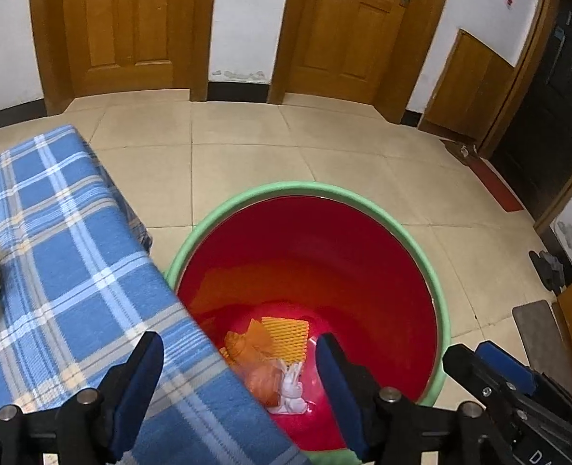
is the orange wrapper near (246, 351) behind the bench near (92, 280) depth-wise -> yes
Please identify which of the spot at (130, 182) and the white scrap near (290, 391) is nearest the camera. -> white scrap near (290, 391)
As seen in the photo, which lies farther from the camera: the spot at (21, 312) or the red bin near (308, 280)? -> red bin near (308, 280)
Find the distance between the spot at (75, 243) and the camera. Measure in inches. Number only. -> 6.8
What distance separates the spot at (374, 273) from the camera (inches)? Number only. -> 12.7
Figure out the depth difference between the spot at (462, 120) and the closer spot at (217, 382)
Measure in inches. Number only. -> 74.0
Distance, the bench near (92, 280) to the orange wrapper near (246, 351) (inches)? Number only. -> 10.5
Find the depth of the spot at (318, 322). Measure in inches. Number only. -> 17.7
